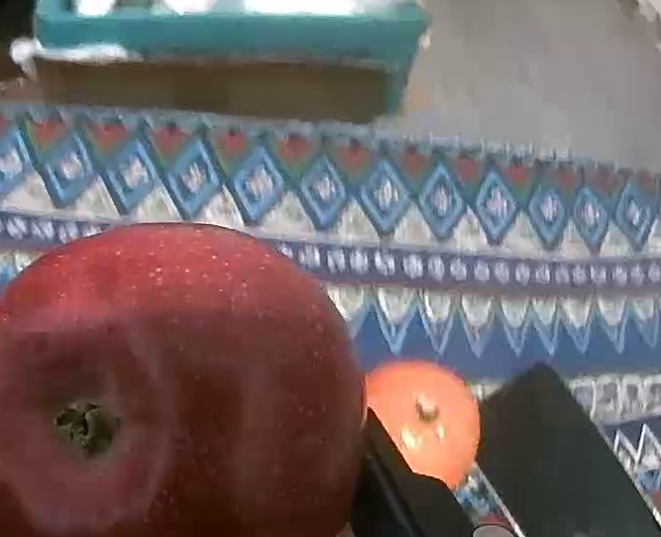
Relative to the camera, the small orange @ (426,422) sits at a depth of 239 mm.
Comparing the dark red apple @ (154,422) and pixel (205,43), the smaller distance from the camera belongs to the dark red apple @ (154,422).
Comparing how far pixel (423,116) and pixel (249,226) are from the camera, the nearer is pixel (249,226).
